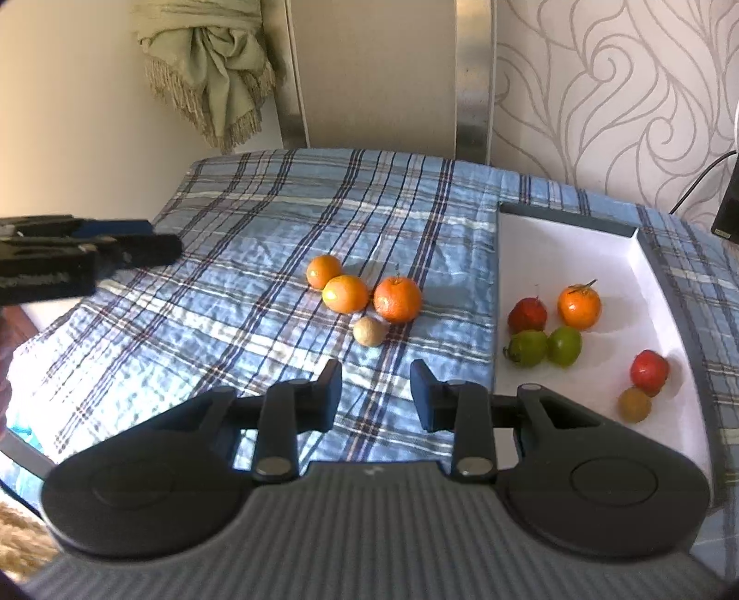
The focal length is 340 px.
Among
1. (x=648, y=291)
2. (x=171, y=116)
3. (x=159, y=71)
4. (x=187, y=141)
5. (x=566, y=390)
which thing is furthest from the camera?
(x=187, y=141)

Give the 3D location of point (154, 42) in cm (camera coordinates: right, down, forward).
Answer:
(-35.9, -39.4, 36.4)

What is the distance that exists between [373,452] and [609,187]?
1.961ft

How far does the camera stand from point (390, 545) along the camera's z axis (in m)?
0.039

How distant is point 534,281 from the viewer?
29.1 cm

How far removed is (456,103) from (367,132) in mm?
168

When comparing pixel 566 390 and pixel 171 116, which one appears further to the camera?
pixel 171 116

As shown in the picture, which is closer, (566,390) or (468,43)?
(566,390)

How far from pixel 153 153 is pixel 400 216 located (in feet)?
1.501

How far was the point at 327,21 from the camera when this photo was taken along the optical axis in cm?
44.0

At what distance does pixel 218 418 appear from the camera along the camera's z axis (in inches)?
2.65

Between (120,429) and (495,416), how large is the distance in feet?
0.879

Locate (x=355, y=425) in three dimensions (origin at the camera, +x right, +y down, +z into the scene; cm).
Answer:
(-1.2, 9.2, 20.9)

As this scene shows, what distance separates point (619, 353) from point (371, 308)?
216 mm

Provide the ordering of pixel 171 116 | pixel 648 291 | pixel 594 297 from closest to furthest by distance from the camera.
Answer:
1. pixel 594 297
2. pixel 648 291
3. pixel 171 116

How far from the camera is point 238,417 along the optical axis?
7.6 cm

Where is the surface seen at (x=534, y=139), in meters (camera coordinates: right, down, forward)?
(0.276, -0.251, 0.510)

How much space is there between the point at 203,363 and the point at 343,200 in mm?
261

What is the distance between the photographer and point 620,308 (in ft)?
0.849

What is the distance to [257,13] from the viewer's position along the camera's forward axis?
0.423 metres

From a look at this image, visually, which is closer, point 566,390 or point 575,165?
point 566,390

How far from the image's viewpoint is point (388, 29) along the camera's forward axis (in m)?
0.427

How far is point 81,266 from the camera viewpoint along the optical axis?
0.361 ft
